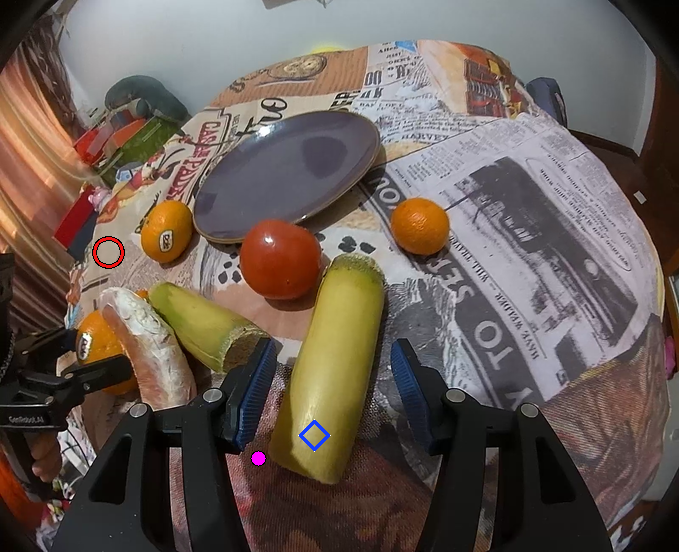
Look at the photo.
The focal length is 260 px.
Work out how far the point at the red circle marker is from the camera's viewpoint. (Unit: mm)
295
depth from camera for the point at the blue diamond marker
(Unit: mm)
92
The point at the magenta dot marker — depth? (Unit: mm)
109
